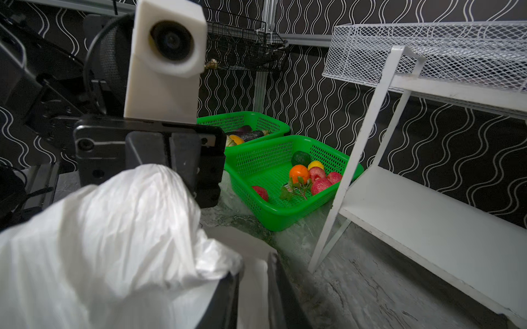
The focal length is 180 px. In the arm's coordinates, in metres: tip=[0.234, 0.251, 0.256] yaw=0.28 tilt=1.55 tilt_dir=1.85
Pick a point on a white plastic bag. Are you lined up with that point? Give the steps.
White plastic bag: at (112, 261)
Where the gripper would land if lowered vertically: below the picture
Offset right in the picture ≈ -0.055 m
Offset up in the picture ≈ -0.014 m (measured in the arm's xy plane; from this camera angle, the point appears above the landing spot)
Picture right, in the arm's axes = (cos(yaw), sin(yaw)) = (cos(0.28), sin(0.28)) = (0.961, 0.276)
Picture up, in the arm's axes = (-sin(yaw), cos(yaw)) = (-0.276, 0.961)
Move = offset right · picture right + offset up · picture up = -0.055 · (0.961, 0.276) + (-0.014) · (-0.276, 0.961) = (-0.049, -0.029) m
New position = tip + move = (0.234, 0.251) + (-0.049, -0.029) = (0.185, 0.222) m
Length of the move = √((-0.049)² + (-0.029)²) = 0.057 m
Lined up (within 0.02 m)? 0.057 ≥ 0.02, so no
